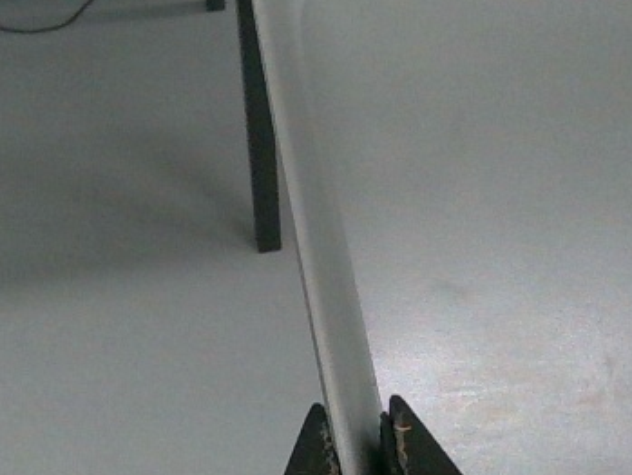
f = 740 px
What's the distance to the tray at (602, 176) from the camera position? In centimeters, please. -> Looking through the camera, the tray at (602, 176) is about 12.8 centimetres away.
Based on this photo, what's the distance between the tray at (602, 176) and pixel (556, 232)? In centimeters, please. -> The real-world distance between the tray at (602, 176) and pixel (556, 232) is approximately 1.6 centimetres.
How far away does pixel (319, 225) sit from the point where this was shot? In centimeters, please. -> In camera coordinates, pixel (319, 225) has a depth of 12.0 centimetres.
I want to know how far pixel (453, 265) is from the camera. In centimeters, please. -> Measured from the camera, pixel (453, 265) is 11.7 centimetres away.
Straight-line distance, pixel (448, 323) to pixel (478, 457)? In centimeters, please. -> Pixel (448, 323) and pixel (478, 457) sit about 2.1 centimetres from each other.
